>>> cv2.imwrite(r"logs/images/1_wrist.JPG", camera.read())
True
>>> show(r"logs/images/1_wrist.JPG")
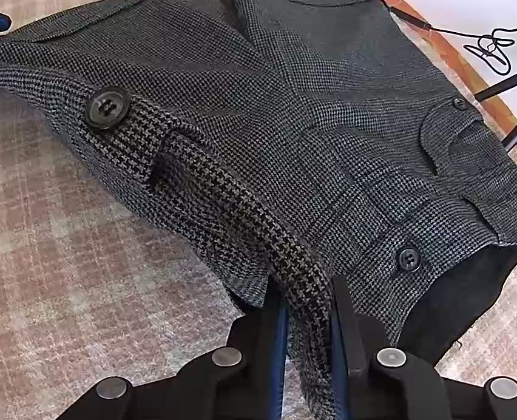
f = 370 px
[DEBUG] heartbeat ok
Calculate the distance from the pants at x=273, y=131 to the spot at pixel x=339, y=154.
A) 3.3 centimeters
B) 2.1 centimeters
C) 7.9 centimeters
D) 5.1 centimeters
D) 5.1 centimeters
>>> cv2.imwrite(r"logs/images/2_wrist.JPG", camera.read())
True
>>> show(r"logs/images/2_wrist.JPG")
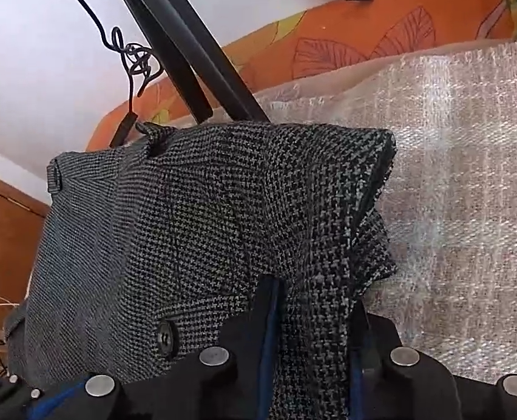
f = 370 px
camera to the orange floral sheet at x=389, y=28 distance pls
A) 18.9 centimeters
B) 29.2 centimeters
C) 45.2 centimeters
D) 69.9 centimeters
A) 18.9 centimeters
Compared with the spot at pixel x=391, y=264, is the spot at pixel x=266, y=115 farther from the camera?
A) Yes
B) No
A) Yes
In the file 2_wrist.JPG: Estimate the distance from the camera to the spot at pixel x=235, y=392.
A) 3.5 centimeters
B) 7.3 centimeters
B) 7.3 centimeters
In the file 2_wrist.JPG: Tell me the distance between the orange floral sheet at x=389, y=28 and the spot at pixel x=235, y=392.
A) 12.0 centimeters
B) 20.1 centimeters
B) 20.1 centimeters
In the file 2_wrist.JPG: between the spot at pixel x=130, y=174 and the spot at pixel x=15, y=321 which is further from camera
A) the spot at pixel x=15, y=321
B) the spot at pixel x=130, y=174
A) the spot at pixel x=15, y=321
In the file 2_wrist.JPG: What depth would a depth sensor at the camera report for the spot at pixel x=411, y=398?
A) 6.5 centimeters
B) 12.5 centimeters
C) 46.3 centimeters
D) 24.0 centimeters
A) 6.5 centimeters
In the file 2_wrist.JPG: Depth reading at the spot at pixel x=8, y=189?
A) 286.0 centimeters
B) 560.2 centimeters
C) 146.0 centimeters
C) 146.0 centimeters
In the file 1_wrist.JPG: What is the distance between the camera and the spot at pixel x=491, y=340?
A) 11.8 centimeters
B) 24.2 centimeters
B) 24.2 centimeters
